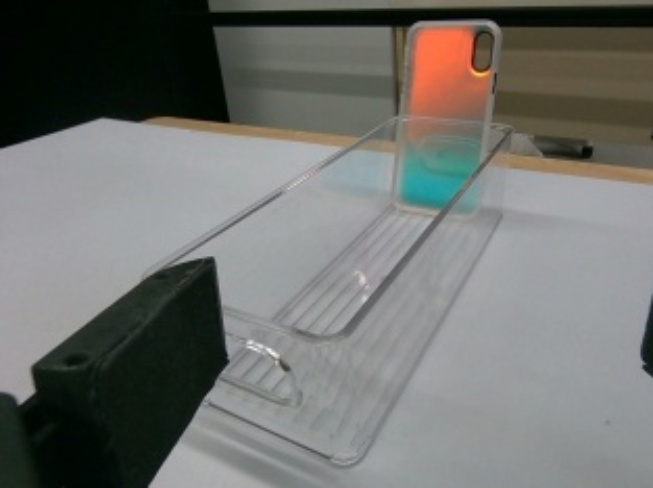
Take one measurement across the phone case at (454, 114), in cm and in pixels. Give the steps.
Real span ≈ 7.1 cm
Endpoints: (402, 109), (489, 118)
Span in the image = sqrt((489 - 402)^2 + (118 - 109)^2) = 87 px
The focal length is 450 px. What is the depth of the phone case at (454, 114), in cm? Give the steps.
Depth = focal length * real span / span in the image = 450 * 7.1 / 87 = 36.7 cm
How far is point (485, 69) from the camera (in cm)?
33.8
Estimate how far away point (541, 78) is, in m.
1.380
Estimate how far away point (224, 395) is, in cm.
21.0
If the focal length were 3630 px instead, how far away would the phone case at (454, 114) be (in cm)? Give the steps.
Depth = focal length * real span / span in the image = 3630 * 7.1 / 87 = 296.2 cm
